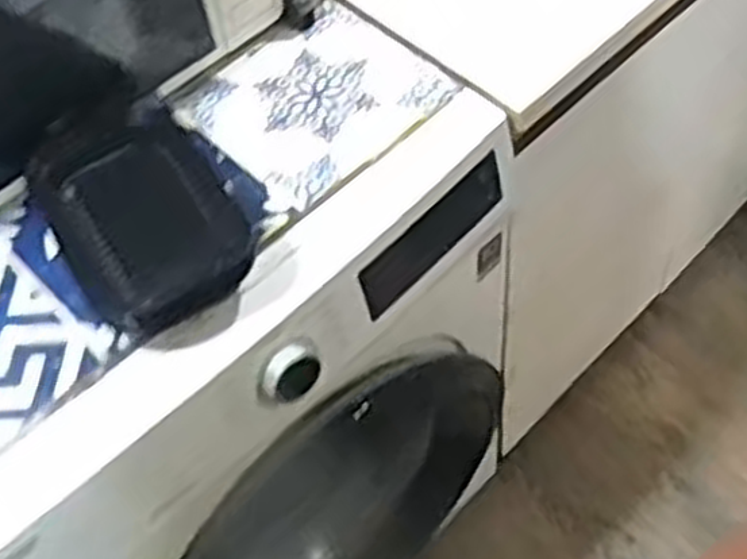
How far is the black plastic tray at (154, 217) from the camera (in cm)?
85.4
